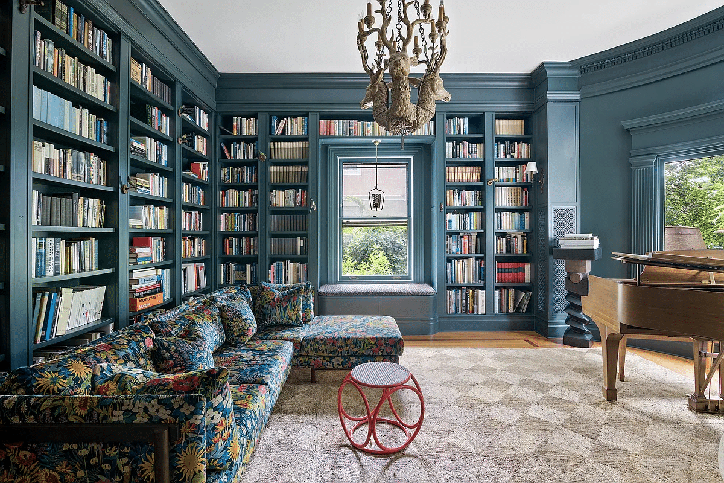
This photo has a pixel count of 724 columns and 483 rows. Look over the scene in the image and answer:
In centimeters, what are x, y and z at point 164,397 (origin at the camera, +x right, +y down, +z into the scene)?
(-66, 52, 118)

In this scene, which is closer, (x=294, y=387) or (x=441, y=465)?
(x=441, y=465)

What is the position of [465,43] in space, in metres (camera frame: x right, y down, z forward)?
(1.08, -2.06, 3.69)

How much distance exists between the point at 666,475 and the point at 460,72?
421cm

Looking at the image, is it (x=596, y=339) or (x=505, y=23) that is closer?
(x=505, y=23)

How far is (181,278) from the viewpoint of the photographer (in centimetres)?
360

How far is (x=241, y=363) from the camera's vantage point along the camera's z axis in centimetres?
231

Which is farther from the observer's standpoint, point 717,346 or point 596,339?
point 596,339

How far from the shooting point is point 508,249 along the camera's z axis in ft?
15.3

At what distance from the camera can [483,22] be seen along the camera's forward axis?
11.0 ft

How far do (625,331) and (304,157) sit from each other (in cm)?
372

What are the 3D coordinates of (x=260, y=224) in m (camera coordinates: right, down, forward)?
(-1.28, -0.21, 4.49)

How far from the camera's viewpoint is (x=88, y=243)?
2469 millimetres

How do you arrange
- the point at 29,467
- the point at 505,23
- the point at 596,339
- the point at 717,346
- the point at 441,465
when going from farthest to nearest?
the point at 596,339 → the point at 505,23 → the point at 717,346 → the point at 441,465 → the point at 29,467

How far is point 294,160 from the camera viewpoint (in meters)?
4.52

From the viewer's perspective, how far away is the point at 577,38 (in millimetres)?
3703

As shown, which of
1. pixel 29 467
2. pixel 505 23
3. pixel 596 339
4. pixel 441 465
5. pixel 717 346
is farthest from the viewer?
pixel 596 339

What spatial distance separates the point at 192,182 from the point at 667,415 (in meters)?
4.79

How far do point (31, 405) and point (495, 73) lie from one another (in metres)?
5.03

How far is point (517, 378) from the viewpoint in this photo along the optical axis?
10.0 ft

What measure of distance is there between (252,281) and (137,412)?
3454 mm

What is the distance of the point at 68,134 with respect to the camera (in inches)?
87.4

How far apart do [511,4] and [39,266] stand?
4.00 meters
